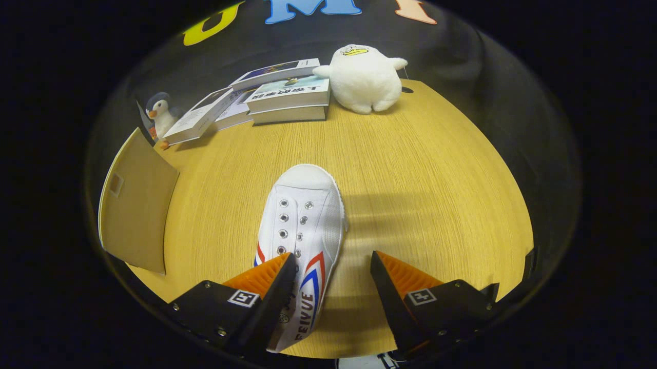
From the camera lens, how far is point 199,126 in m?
0.266

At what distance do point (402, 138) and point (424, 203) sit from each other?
0.140 metres

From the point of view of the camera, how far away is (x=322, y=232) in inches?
5.95

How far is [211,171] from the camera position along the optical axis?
0.260 m

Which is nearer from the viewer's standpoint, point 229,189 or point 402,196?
point 402,196

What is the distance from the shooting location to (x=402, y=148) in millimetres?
250

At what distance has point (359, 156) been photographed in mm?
247

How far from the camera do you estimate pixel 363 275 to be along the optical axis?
0.531 feet

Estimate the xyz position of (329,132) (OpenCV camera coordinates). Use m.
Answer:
(-0.008, -0.117, 0.281)

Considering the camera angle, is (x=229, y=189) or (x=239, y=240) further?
(x=229, y=189)

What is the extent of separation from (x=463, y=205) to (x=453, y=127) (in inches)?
8.88

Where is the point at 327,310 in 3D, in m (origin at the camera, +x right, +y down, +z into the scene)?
(-0.007, 0.153, 0.142)

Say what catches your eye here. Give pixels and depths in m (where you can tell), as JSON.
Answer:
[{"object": "small penguin toy", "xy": [160, 115]}, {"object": "wooden table", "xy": [421, 169], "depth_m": 0.227}, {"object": "tan storage box panel", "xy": [136, 205]}, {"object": "white canvas shoe", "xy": [303, 215], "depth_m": 0.162}, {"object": "white plush duck", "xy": [365, 77], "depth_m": 0.234}]

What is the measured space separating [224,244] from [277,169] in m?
0.153

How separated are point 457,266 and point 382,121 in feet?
1.006

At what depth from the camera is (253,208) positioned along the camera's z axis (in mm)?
215

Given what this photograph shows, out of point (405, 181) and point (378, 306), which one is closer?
point (378, 306)

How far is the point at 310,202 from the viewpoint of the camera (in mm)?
167
